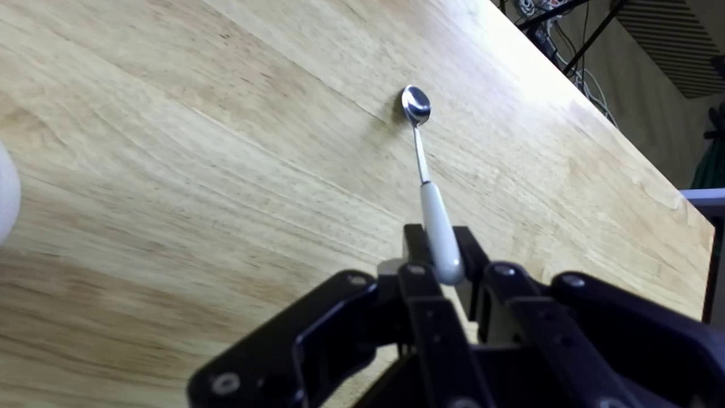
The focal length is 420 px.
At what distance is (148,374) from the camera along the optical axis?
7.59 inches

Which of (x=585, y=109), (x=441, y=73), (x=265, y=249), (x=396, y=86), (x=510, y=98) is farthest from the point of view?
(x=585, y=109)

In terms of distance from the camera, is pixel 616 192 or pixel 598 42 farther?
pixel 598 42

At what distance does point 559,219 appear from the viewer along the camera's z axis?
1.197 feet

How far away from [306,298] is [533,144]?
0.294 m

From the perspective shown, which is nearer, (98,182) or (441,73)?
(98,182)

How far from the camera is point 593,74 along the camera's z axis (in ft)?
5.400

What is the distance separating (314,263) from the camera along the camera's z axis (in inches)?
9.40

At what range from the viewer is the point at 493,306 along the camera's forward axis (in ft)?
0.392

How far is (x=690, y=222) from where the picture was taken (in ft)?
1.665

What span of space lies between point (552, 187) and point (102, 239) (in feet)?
1.088

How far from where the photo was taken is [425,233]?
0.516 feet

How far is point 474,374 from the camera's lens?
0.252 ft

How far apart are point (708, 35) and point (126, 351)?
2.315 metres

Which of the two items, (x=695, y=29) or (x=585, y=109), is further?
(x=695, y=29)

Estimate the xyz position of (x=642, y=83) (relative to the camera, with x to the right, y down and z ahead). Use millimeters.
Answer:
(1236, -548, 1851)

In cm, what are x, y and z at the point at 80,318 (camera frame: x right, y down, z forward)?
(-12.3, 4.9, 18.0)

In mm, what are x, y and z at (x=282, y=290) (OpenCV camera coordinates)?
(-45, 46, 228)

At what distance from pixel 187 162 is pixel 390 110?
130 mm

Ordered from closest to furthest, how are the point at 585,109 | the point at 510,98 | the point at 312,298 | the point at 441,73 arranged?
the point at 312,298
the point at 441,73
the point at 510,98
the point at 585,109

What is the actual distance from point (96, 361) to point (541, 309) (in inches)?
7.29

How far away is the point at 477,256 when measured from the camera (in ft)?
0.461

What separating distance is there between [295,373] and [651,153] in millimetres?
2232
